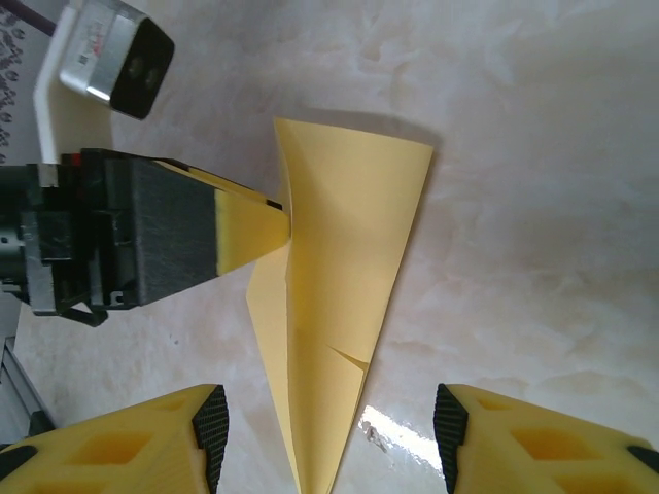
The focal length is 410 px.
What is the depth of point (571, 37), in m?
0.14
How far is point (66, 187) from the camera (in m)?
0.16
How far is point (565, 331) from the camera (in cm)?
13.8
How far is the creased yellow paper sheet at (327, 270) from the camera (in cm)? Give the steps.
Actual span ≈ 17.5 cm
Opposite edges: (290, 464), (355, 131)
Span in pixels = √((355 − 290)² + (464 − 131)²) = 339 px
Depth = focal length × actual span / span in pixels = 410 × 17.5 / 339 = 21.2 cm
